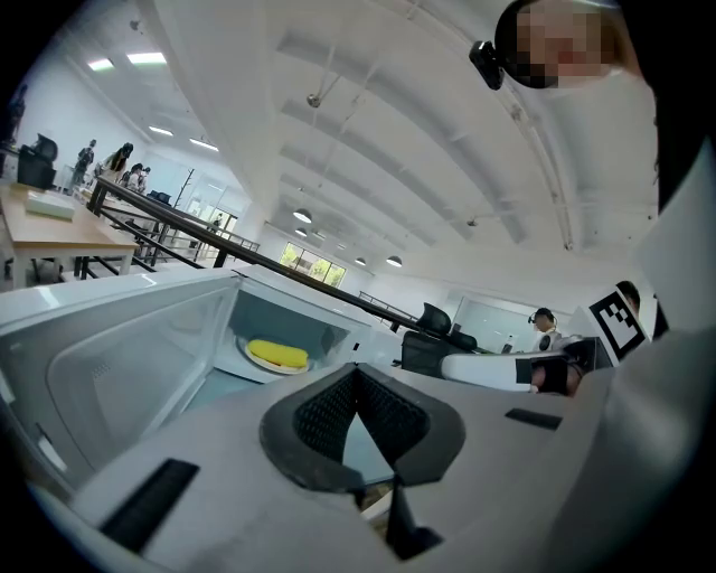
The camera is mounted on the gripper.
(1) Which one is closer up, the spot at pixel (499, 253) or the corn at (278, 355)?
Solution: the corn at (278, 355)
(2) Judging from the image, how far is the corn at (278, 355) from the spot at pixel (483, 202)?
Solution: 425.6 centimeters
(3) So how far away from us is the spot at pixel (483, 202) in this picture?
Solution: 287.3 centimeters
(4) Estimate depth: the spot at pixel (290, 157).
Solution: 382.1 centimeters
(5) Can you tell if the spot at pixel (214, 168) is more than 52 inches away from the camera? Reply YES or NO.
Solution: YES
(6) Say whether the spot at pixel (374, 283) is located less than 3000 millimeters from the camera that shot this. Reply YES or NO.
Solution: NO
